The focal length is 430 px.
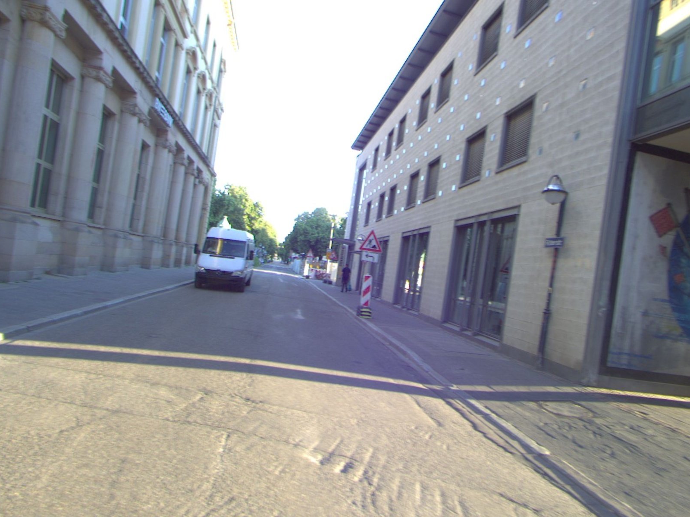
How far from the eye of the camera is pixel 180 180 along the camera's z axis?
23.7 metres

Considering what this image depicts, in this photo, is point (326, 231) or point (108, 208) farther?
point (326, 231)

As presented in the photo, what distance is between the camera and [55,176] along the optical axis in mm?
12240

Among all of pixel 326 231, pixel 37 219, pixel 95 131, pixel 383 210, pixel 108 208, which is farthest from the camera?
pixel 326 231

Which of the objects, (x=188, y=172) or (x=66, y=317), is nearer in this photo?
(x=66, y=317)

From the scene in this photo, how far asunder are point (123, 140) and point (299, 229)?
63.6m

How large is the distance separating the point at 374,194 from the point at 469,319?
641 inches

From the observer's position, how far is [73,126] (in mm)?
12570

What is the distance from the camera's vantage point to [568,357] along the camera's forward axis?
305 inches

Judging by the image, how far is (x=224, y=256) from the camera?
662 inches

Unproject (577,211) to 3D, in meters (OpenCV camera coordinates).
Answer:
(4.46, -0.87, 8.11)

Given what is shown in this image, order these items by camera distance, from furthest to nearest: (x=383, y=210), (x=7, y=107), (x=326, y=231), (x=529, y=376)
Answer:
(x=326, y=231) → (x=383, y=210) → (x=7, y=107) → (x=529, y=376)

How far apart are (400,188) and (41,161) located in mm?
14602

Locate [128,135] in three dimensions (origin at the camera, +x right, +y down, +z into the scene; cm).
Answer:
(-783, -426, 1566)

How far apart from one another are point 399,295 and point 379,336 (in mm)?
8441

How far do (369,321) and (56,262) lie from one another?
927 centimetres

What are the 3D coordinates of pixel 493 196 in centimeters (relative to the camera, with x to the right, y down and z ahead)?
(404, -161, 1156)

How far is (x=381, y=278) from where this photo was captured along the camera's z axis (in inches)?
919

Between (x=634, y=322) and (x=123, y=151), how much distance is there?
16.2m

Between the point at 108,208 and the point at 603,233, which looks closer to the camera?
the point at 603,233

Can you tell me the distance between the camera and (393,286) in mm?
20026

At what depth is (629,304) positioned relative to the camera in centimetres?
734

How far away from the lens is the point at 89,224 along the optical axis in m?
14.8
